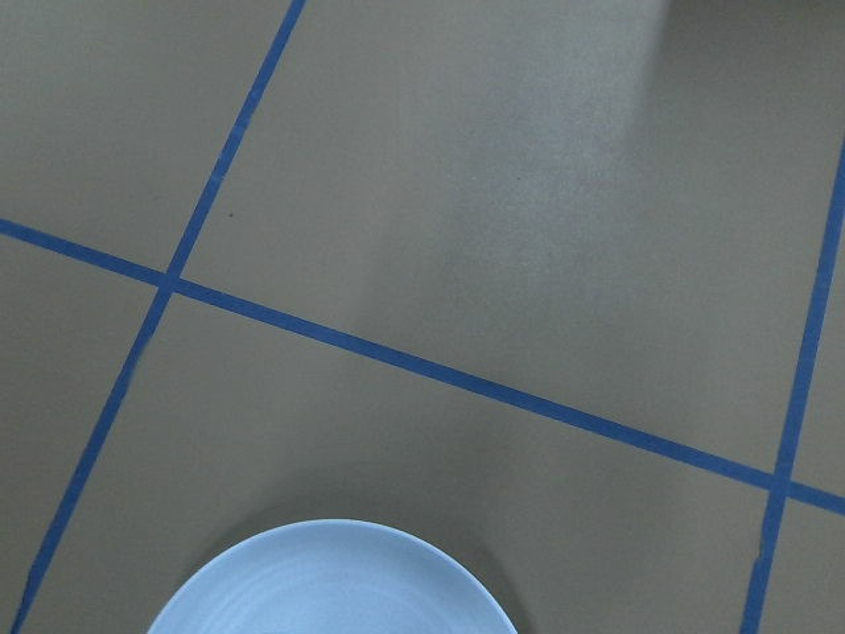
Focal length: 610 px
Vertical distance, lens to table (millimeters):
384
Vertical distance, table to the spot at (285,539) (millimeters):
16
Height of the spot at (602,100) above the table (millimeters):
0
